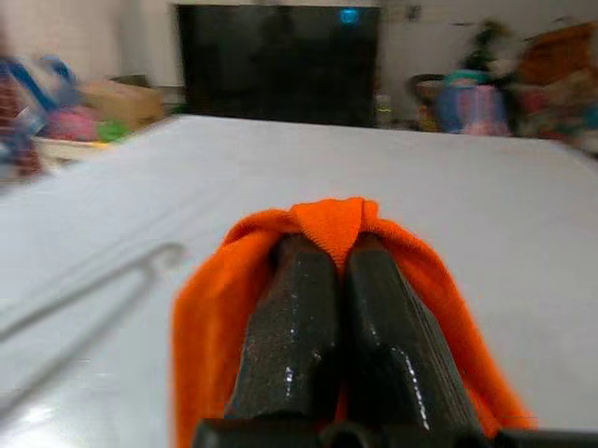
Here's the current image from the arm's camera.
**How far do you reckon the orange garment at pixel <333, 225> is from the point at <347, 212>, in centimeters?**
0.6 centimeters

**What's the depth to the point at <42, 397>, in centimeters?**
21.1 centimeters

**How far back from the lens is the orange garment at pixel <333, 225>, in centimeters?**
8.5 centimeters

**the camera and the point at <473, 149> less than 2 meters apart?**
yes

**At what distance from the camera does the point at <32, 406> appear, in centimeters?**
20.6 centimeters

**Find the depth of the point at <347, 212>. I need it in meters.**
0.089 meters

